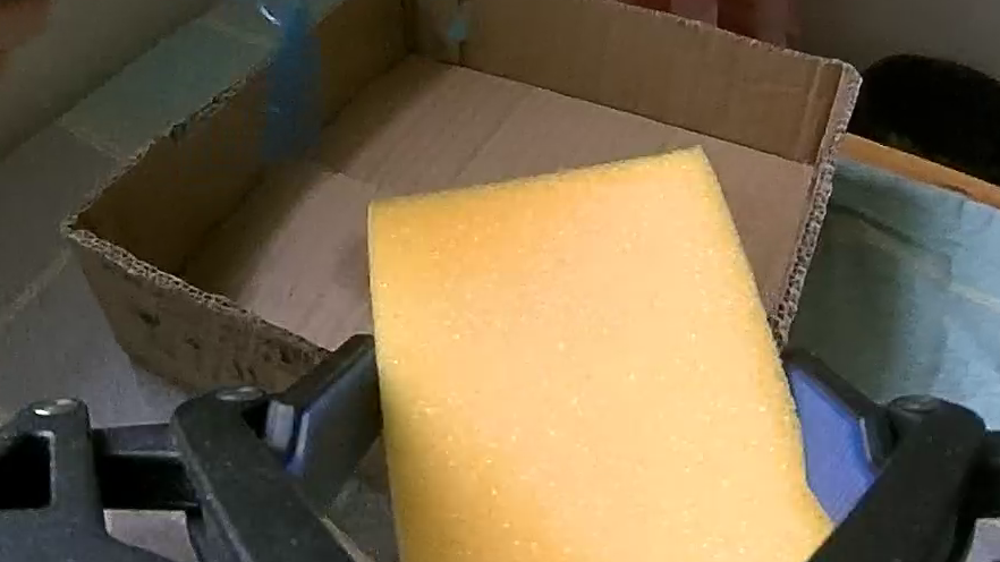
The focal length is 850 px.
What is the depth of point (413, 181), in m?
0.404
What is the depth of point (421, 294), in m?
0.133
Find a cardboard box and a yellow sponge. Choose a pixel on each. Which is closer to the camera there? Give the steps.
Cardboard box: pixel (223, 266), depth ~ 34.5 cm
Yellow sponge: pixel (589, 410), depth ~ 11.9 cm
Comparison: 11.9 < 34.5
Closer: yellow sponge
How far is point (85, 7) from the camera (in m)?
0.463
